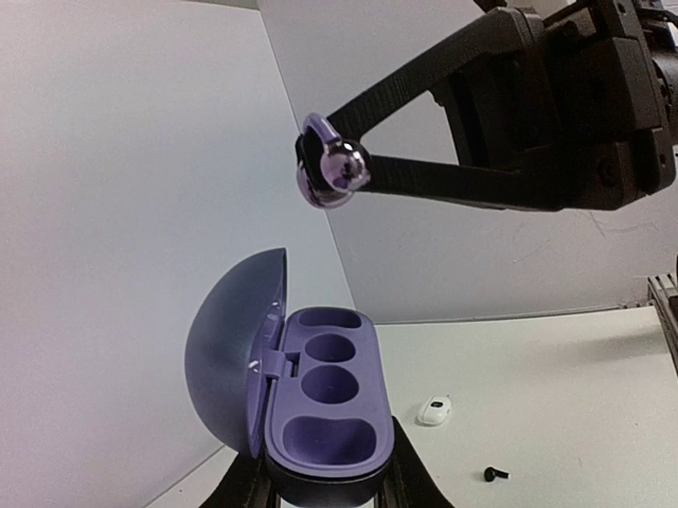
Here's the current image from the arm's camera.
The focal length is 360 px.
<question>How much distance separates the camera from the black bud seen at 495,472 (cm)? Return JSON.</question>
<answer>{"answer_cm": 34.2}</answer>
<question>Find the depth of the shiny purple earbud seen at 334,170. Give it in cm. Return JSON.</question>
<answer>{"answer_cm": 8.7}</answer>
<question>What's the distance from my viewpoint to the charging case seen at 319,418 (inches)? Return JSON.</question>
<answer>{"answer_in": 2.7}</answer>
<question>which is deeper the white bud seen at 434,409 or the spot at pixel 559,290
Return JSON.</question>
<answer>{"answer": "spot at pixel 559,290"}</answer>
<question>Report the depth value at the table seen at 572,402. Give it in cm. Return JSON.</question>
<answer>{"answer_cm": 39.7}</answer>
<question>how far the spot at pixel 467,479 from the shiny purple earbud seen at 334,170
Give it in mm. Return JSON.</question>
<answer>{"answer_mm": 437}</answer>
